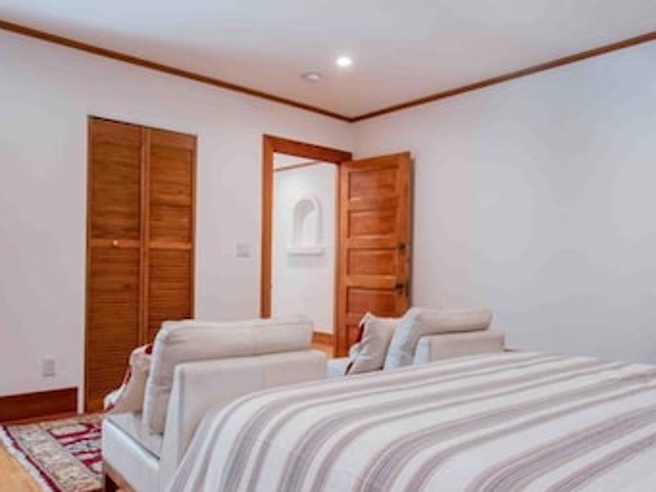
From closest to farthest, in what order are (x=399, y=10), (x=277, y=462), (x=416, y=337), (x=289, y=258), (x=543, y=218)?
(x=277, y=462)
(x=416, y=337)
(x=399, y=10)
(x=543, y=218)
(x=289, y=258)

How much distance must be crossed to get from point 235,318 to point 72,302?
1253 millimetres

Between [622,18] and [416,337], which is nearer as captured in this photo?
[416,337]

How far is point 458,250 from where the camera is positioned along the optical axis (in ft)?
14.6

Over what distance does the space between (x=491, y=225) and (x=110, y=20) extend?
299cm

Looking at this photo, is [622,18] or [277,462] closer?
[277,462]

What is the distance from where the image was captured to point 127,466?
2.14 meters

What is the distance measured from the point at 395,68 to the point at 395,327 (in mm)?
2225

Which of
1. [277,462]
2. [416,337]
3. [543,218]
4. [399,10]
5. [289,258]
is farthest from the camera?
[289,258]

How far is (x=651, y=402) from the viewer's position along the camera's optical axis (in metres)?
1.56

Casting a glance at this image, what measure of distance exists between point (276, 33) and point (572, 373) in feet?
8.73

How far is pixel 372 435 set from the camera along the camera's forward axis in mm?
1228

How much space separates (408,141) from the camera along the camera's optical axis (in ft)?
16.1

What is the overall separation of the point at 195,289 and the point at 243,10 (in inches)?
83.4

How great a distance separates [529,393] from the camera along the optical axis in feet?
5.43

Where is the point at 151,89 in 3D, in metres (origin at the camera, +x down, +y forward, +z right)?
(-1.16, 4.11, -1.30)

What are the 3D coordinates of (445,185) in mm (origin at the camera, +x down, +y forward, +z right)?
(-512, 4597, 993)

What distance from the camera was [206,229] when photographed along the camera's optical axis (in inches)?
173

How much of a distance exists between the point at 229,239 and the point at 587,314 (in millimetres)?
2739

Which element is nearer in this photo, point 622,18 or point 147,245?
point 622,18

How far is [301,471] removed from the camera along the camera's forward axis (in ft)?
4.03

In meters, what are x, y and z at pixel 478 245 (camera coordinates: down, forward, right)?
(-0.01, 4.33, 1.20)

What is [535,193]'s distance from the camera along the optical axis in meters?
3.96
